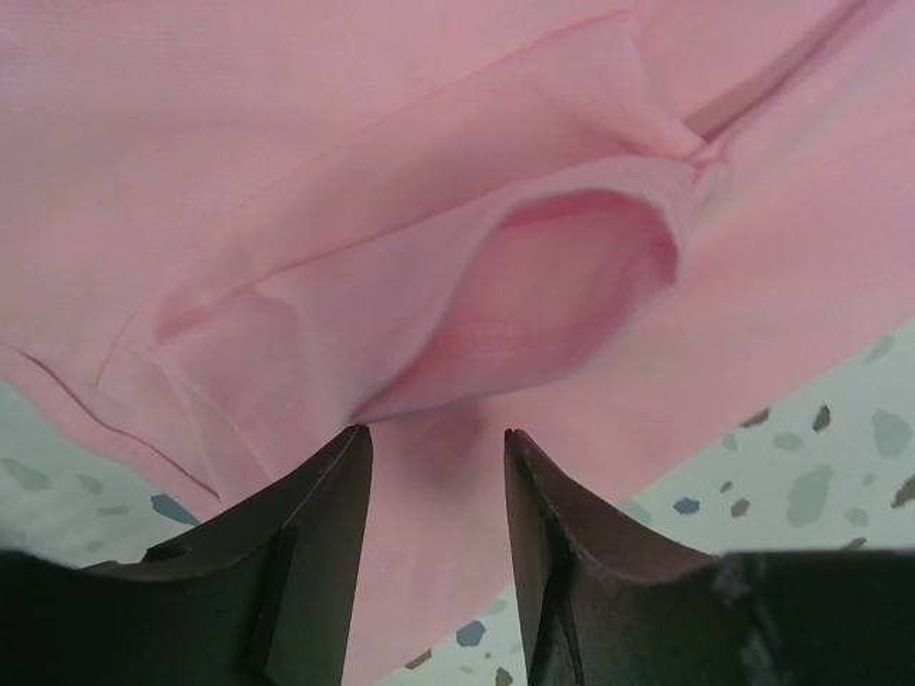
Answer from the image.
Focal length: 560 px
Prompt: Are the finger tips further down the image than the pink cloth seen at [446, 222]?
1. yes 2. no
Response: 1.

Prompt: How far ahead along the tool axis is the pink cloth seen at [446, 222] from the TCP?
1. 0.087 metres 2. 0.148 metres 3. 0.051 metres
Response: 3.

